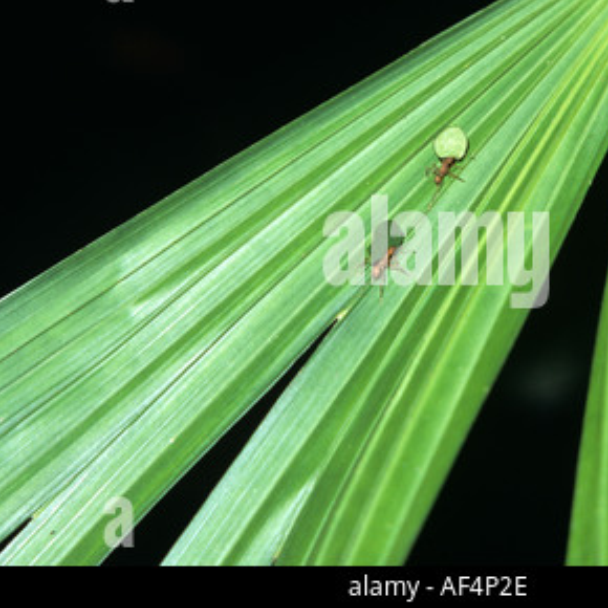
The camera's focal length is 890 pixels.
End to end, the ant carrying leaf fragment at (447,158) spans about 0.7 inches.
